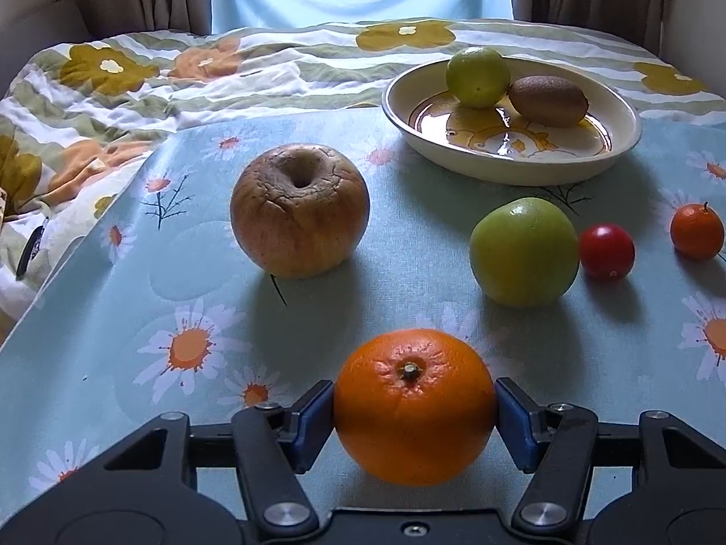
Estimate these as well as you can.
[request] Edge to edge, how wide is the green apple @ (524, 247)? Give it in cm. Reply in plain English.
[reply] Around 5.2 centimeters, I'd say.
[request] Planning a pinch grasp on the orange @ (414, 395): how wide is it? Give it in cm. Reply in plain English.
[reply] About 5.1 centimeters, judging by the image.
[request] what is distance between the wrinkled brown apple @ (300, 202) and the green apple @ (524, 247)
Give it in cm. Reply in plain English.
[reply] Looks like 10.4 centimeters.
